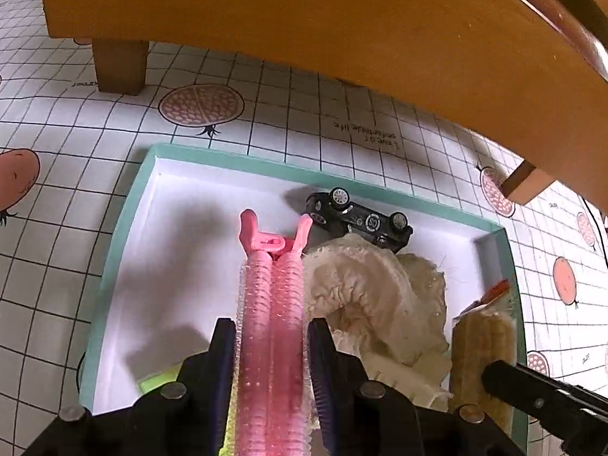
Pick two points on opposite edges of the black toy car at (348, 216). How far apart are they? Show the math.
Real size ~ 7.3 cm
Edges: (306, 199), (408, 241)
Size in the image = sqrt((408 - 306)**2 + (241 - 199)**2) = 110 px
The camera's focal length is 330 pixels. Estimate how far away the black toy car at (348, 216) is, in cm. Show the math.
Depth = focal length * real size / size in the image = 330 * 7.3 / 110 = 21.9 cm
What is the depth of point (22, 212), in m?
0.19
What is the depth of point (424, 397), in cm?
15.2
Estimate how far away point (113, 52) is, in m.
0.21
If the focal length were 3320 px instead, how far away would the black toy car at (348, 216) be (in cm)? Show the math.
Depth = focal length * real size / size in the image = 3320 * 7.3 / 110 = 220.3 cm
